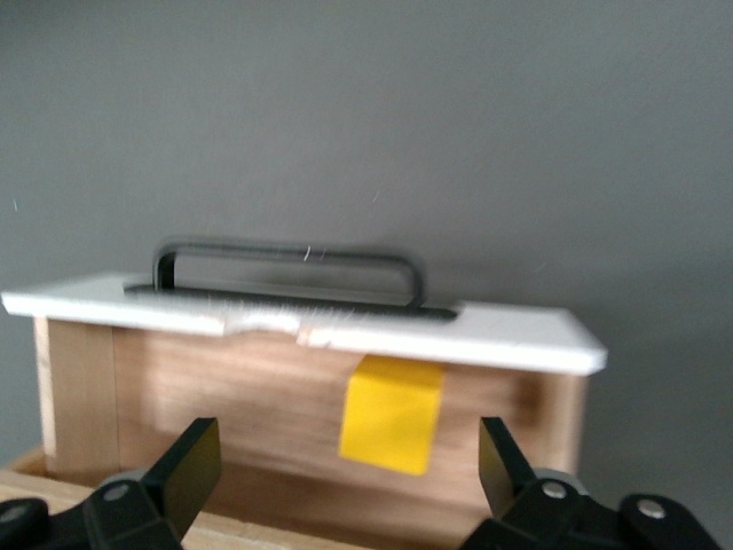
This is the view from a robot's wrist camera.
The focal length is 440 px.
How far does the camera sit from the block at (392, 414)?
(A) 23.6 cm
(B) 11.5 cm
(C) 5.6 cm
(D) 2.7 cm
(A) 23.6 cm
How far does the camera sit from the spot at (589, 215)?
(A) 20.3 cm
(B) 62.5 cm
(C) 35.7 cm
(C) 35.7 cm
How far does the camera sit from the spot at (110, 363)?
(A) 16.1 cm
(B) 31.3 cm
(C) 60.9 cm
(B) 31.3 cm
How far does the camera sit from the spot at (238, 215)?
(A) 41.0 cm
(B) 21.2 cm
(A) 41.0 cm
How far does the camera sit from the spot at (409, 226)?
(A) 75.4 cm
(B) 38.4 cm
(B) 38.4 cm
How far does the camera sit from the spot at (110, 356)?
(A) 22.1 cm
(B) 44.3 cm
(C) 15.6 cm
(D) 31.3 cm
(D) 31.3 cm
